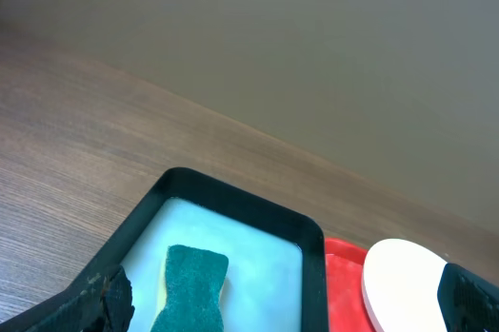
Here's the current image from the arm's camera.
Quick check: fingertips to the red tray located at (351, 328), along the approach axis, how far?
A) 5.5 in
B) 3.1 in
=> A
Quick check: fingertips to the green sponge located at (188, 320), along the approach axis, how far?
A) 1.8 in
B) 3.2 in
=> B
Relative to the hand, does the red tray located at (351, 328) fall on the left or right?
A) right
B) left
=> A
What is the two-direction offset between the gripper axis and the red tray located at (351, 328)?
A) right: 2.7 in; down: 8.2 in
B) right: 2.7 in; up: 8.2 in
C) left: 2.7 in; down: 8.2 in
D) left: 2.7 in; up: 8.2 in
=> A
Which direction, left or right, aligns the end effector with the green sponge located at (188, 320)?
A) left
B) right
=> A
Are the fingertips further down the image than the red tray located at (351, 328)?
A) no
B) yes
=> A
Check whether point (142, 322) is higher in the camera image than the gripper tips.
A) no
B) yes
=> A
